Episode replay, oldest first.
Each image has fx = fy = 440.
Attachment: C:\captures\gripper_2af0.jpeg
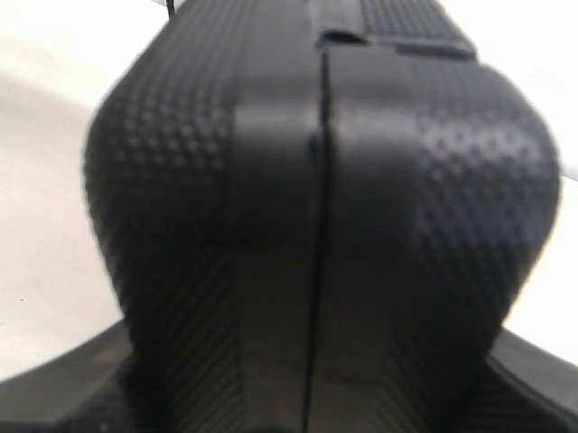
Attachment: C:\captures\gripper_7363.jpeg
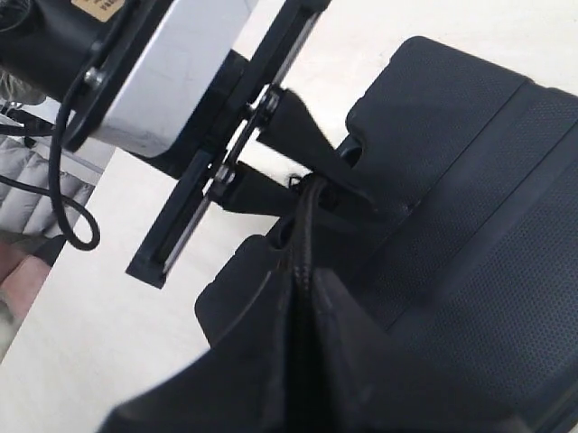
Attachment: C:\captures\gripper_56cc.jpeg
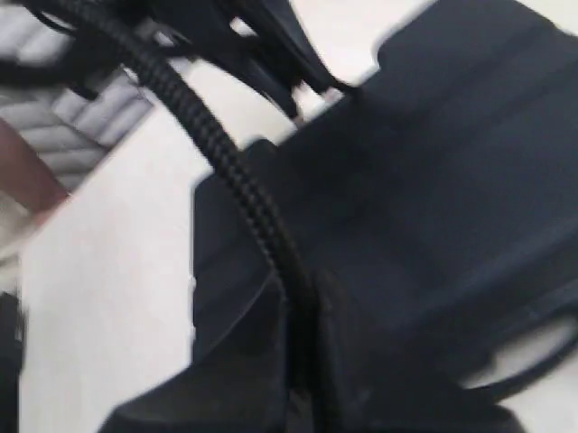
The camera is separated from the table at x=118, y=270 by 0.490 meters.
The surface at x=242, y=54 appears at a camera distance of 0.213 meters.
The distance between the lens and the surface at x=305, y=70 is 0.204 meters.
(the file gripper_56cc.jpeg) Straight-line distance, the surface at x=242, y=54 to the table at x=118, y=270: 0.354 meters.
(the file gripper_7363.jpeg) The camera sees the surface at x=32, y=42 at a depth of 0.178 meters.
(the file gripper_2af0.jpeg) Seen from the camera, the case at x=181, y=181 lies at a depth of 0.054 meters.
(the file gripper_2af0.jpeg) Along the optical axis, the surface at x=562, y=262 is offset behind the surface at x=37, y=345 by 0.261 meters.
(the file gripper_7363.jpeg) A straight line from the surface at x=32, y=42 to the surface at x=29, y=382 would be 0.527 meters long.
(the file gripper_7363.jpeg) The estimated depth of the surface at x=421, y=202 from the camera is 0.261 meters.
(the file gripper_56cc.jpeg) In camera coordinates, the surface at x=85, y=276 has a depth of 0.526 meters.
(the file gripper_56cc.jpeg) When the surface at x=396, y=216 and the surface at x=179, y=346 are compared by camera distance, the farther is the surface at x=179, y=346.
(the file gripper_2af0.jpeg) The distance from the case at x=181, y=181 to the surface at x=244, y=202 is 0.008 meters.
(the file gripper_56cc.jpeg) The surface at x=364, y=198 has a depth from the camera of 0.249 meters.
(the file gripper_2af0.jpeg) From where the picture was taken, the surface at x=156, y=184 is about 0.054 meters away.
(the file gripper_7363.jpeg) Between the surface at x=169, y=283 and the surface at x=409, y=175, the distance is 0.300 meters.
